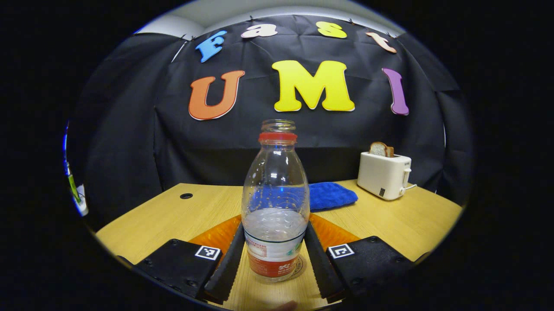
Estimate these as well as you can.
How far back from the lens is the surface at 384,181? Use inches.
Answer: 12.8 inches.
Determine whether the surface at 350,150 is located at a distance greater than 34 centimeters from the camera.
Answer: yes
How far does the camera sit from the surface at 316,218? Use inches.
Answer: I'd estimate 4.6 inches.
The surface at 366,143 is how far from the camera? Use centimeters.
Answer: That's 49.5 centimeters.
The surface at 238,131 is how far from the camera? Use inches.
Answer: Approximately 19.4 inches.
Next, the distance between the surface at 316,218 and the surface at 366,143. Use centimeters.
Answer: My estimate is 53.1 centimeters.
